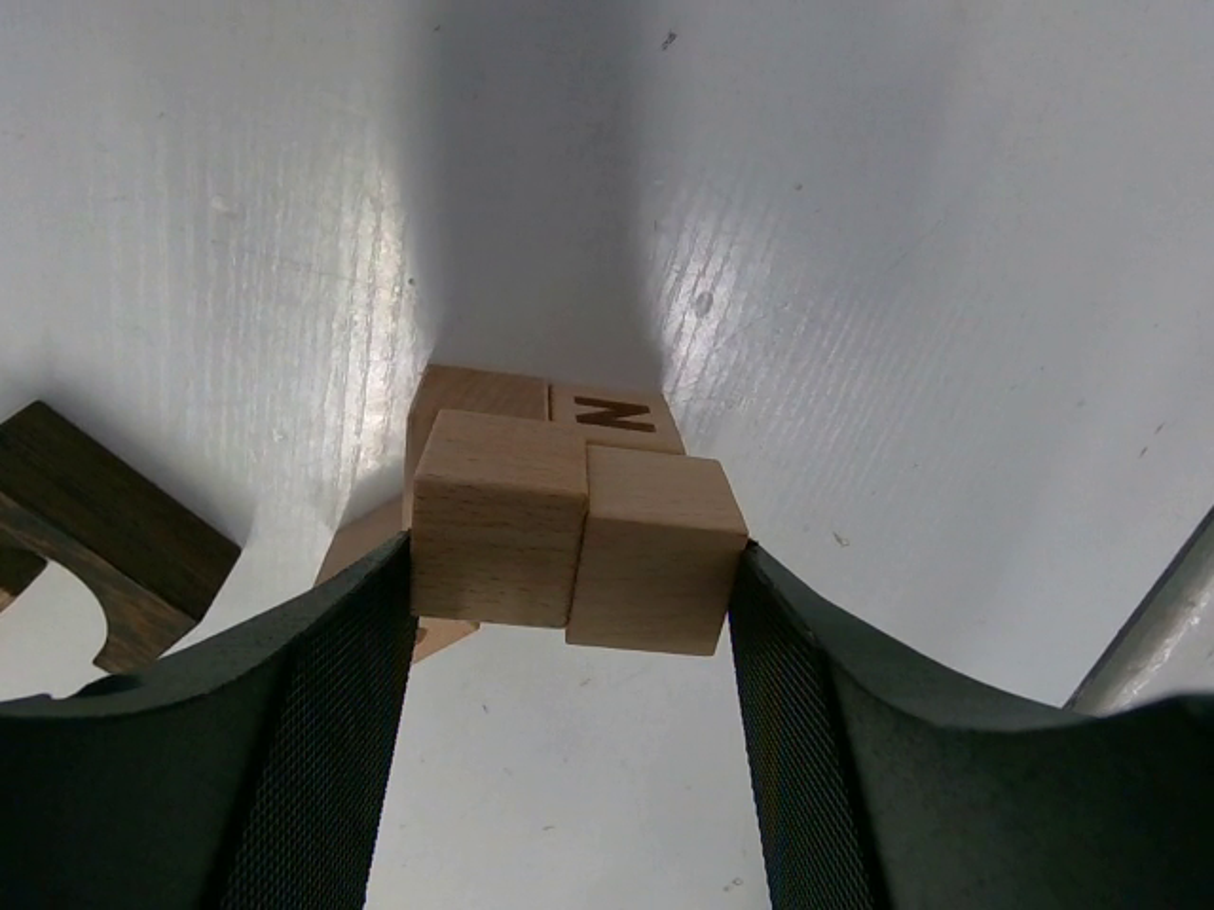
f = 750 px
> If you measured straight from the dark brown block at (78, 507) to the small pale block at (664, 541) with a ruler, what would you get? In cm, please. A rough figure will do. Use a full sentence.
Going straight from the dark brown block at (78, 507) to the small pale block at (664, 541) covers 13cm.
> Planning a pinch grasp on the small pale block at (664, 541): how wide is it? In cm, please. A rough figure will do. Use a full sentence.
Edge to edge, the small pale block at (664, 541) spans 3cm.
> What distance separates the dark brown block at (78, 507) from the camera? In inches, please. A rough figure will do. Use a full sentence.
From the lens, the dark brown block at (78, 507) is about 7in away.
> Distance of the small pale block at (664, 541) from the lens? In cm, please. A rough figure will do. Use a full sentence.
The distance between the lens and the small pale block at (664, 541) is 13cm.
